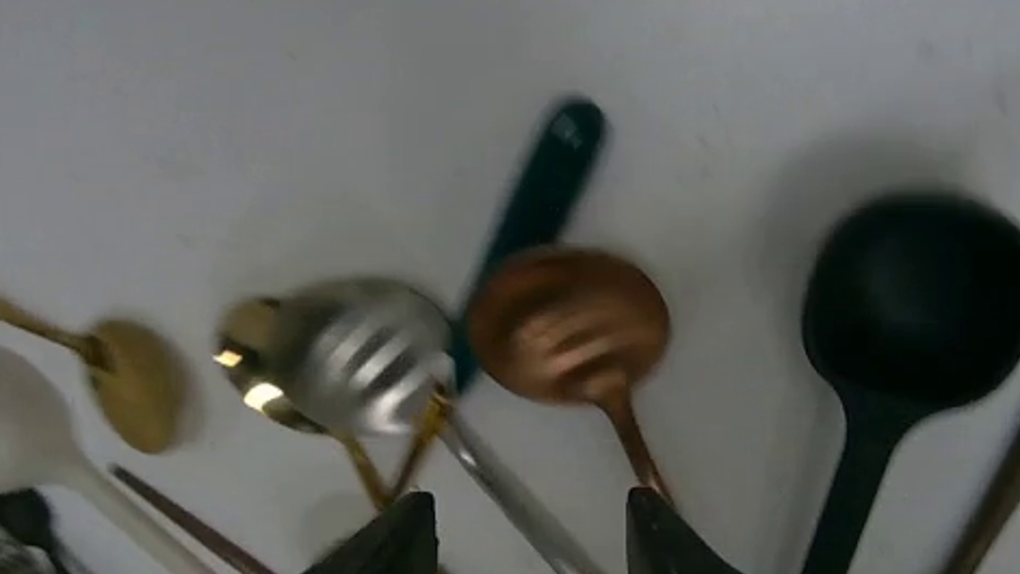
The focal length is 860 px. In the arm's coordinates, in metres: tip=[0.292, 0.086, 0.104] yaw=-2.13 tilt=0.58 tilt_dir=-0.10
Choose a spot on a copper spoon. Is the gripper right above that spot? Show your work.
Copper spoon: pixel (568, 323)
Where the gripper would land: (616, 382)
Gap right in the picture ≈ -0.010 m
Gap up in the picture ≈ 0.015 m
Picture right, in the arm's axes = (cos(yaw), sin(yaw)) = (cos(-2.13), sin(-2.13)) = (-0.531, -0.848)
Picture up, in the arm's axes = (-sin(yaw), cos(yaw)) = (0.848, -0.531)
Move = gap right × picture right + gap up × picture up = -0.010 × (-0.531, -0.848) + 0.015 × (0.848, -0.531) = (0.018, 0.001) m
Goal = tip + move = (0.292, 0.086) + (0.018, 0.001) = (0.310, 0.087) m
Distance to move = √(0.018² + 0.001²) = 0.018 m
Lined up (within 0.02 m)? 0.018 < 0.02, so yes
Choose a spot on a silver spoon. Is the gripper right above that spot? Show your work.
Silver spoon: pixel (373, 358)
Where the gripper would land: (616, 382)
Gap right in the picture ≈ -0.065 m
Gap up in the picture ≈ 0.000 m
Picture right, in the arm's axes = (cos(yaw), sin(yaw)) = (cos(-2.13), sin(-2.13)) = (-0.531, -0.848)
Picture up, in the arm's axes = (-sin(yaw), cos(yaw)) = (0.848, -0.531)
Move = gap right × picture right + gap up × picture up = -0.065 × (-0.531, -0.848) + 0.000 × (0.848, -0.531) = (0.035, 0.055) m
Goal = tip + move = (0.292, 0.086) + (0.035, 0.055) = (0.327, 0.141) m
Distance to move = √(0.035² + 0.055²) = 0.065 m
Lined up (within 0.02 m)? 0.065 ≥ 0.02, so no
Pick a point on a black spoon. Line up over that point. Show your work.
Black spoon: pixel (923, 304)
Where the gripper would land: (616, 382)
Gap right in the picture ≈ 0.066 m
Gap up in the picture ≈ 0.027 m
Picture right, in the arm's axes = (cos(yaw), sin(yaw)) = (cos(-2.13), sin(-2.13)) = (-0.531, -0.848)
Picture up, in the arm's axes = (-sin(yaw), cos(yaw)) = (0.848, -0.531)
Move = gap right × picture right + gap up × picture up = 0.066 × (-0.531, -0.848) + 0.027 × (0.848, -0.531) = (-0.012, -0.070) m
Goal = tip + move = (0.292, 0.086) + (-0.012, -0.070) = (0.280, 0.016) m
Distance to move = √((-0.012)² + (-0.070)²) = 0.071 m
Lined up already (within 0.02 m)? 0.071 ≥ 0.02, so no
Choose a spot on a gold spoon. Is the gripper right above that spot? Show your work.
Gold spoon: pixel (135, 380)
Where the gripper would land: (616, 382)
Gap right in the picture ≈ -0.144 m
Gap up in the picture ≈ -0.011 m
Picture right, in the arm's axes = (cos(yaw), sin(yaw)) = (cos(-2.13), sin(-2.13)) = (-0.531, -0.848)
Picture up, in the arm's axes = (-sin(yaw), cos(yaw)) = (0.848, -0.531)
Move = gap right × picture right + gap up × picture up = -0.144 × (-0.531, -0.848) + (-0.011) × (0.848, -0.531) = (0.067, 0.128) m
Goal = tip + move = (0.292, 0.086) + (0.067, 0.128) = (0.359, 0.214) m
Distance to move = √(0.067² + 0.128²) = 0.144 m
Lined up (within 0.02 m)? 0.144 ≥ 0.02, so no
